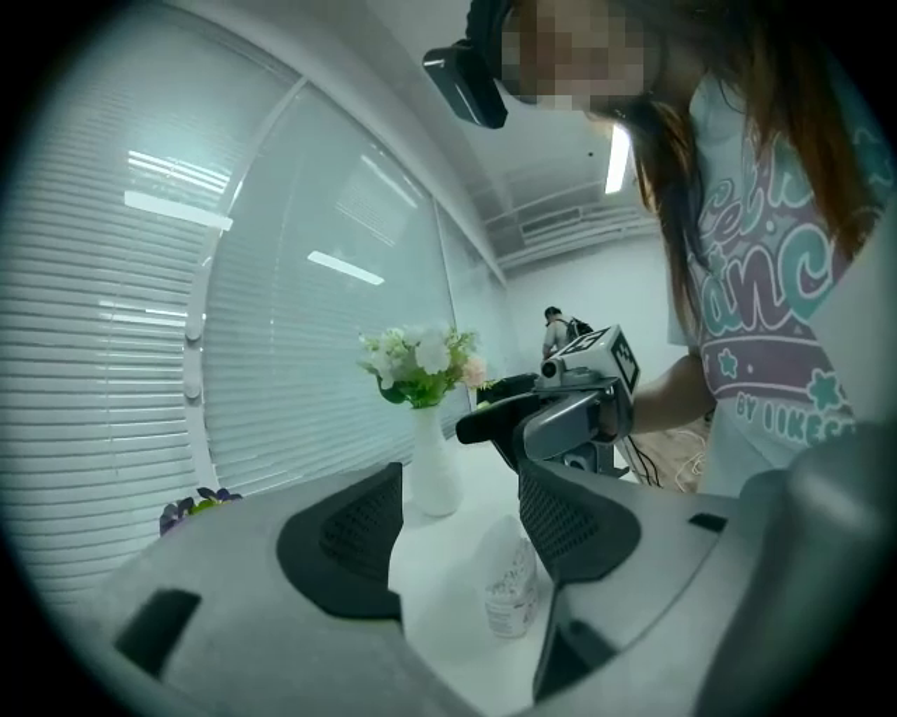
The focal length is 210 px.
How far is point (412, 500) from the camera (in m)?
0.40
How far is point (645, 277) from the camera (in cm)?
245.3
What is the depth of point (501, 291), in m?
2.85
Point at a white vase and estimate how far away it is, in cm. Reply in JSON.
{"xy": [435, 476], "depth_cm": 33.8}
